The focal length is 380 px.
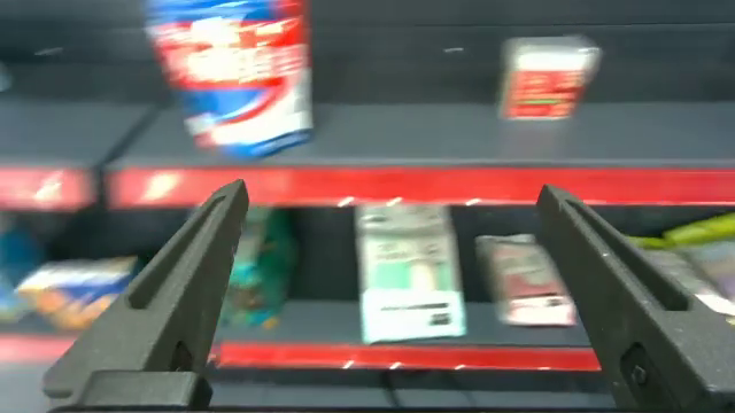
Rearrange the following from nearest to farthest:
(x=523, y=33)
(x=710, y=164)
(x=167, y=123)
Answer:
1. (x=710, y=164)
2. (x=167, y=123)
3. (x=523, y=33)

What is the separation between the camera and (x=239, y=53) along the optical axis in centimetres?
35.2

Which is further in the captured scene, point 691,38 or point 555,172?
point 691,38

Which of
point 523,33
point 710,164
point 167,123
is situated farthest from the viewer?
point 523,33

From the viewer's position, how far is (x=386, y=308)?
2.249 ft

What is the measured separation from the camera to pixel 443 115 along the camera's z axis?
463 mm

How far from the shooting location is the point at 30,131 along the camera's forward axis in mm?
472

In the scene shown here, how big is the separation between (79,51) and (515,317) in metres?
0.881

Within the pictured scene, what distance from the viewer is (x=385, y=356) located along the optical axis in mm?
689

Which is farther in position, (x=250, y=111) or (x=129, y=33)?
(x=129, y=33)

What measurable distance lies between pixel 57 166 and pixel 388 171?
368mm

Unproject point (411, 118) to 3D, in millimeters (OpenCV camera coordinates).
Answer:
(54, -119, 461)

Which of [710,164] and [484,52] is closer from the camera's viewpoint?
[710,164]

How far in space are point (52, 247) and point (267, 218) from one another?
642 mm

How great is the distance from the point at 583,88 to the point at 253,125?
0.410m

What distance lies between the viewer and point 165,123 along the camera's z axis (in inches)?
18.73

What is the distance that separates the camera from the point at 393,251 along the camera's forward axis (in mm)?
721

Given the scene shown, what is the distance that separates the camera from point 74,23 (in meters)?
0.606

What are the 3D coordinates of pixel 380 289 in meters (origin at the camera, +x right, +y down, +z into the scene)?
(0.024, 0.135, 0.698)

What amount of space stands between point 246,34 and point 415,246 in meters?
0.485

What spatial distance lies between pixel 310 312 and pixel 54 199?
1.511 feet

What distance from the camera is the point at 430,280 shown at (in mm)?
703

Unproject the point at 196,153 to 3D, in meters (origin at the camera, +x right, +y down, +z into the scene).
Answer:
(-0.190, -0.071, 0.419)
